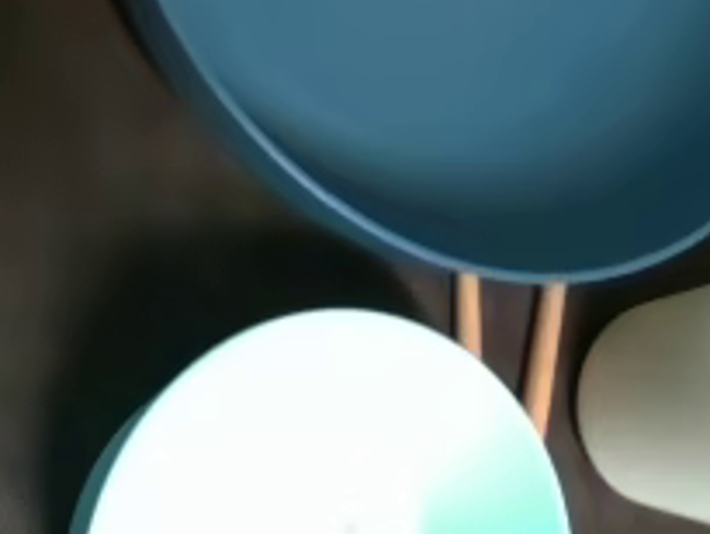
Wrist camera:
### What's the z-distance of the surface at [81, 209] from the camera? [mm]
around 262 millimetres

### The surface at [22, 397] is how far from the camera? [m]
around 0.249 metres

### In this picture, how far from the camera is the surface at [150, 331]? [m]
around 0.268 metres

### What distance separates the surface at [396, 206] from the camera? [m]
around 0.289 metres

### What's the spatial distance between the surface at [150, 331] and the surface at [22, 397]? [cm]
around 3.6 centimetres

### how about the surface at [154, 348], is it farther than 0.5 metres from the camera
no

